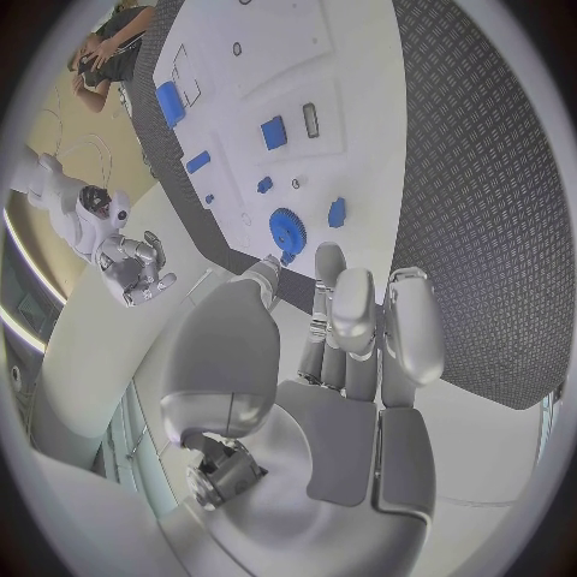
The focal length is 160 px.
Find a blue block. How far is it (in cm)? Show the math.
Location: (273, 131)
Opposite edges: (270, 121), (279, 146)
Size in pixels = √((279 − 270)² + (146 − 121)²) = 27 px
Physical size ≈ 2.1 cm
Distance from the camera = focal length × physical size / size in pixels = 160 × 2.1 / 27 = 12.4 cm
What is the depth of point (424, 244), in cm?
12.7
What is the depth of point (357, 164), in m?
0.118
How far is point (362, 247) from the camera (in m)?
0.174
